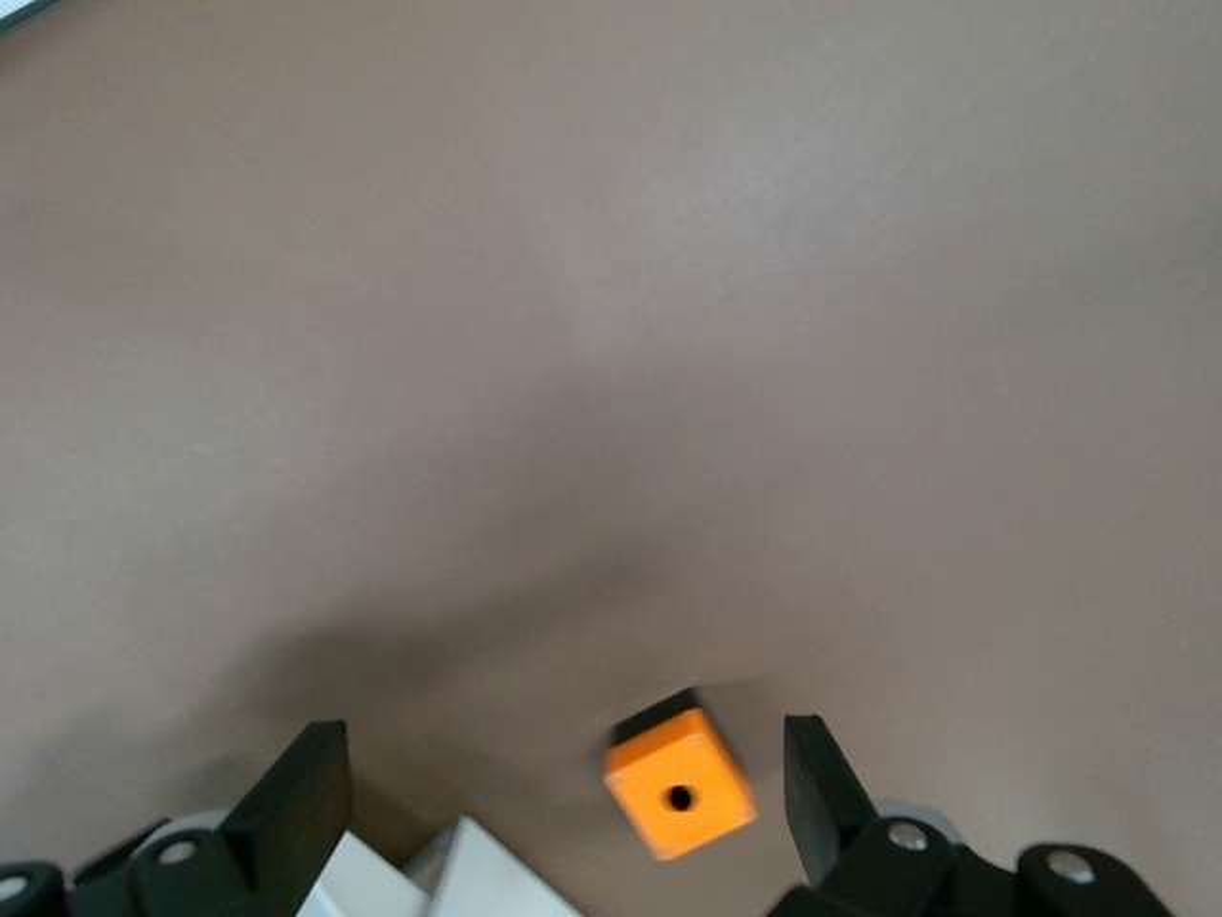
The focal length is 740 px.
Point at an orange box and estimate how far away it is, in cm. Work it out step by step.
Position in the image: (676, 782)
Edges: (640, 713), (707, 841)
Size in the image = √((707 - 640)² + (841 - 713)²) = 144 px
Real size ≈ 9.8 cm
Distance = focal length × real size / size in the image = 740 × 9.8 / 144 = 50.4 cm
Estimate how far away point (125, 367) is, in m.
0.520
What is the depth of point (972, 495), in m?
0.509
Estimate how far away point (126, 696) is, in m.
0.574
